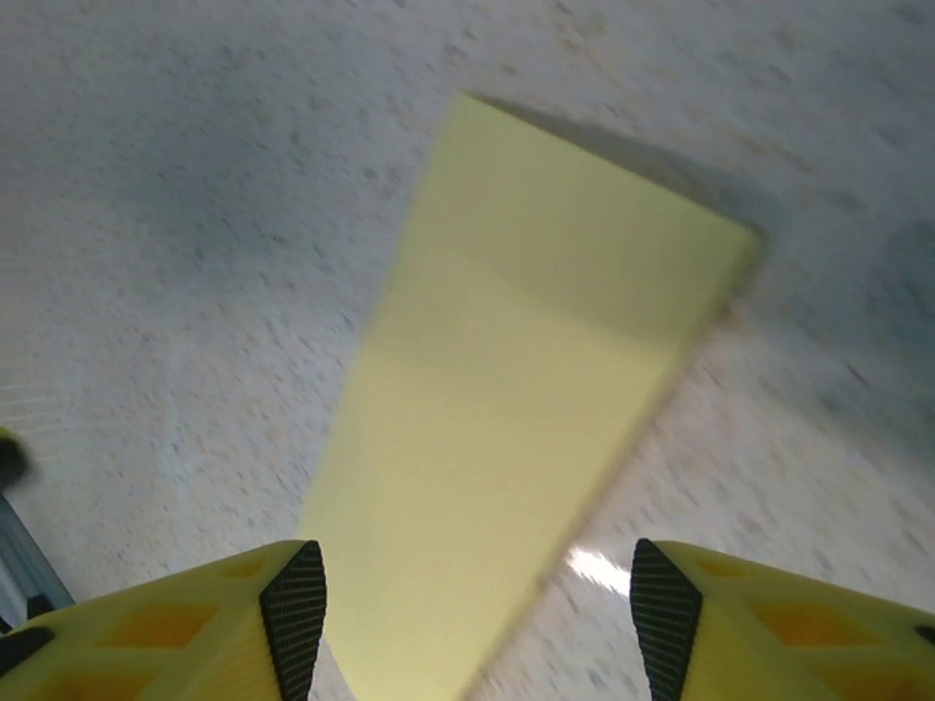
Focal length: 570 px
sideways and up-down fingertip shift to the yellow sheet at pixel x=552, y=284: 2.0 cm right, then 2.3 cm up
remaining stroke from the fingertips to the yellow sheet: 7.4 cm
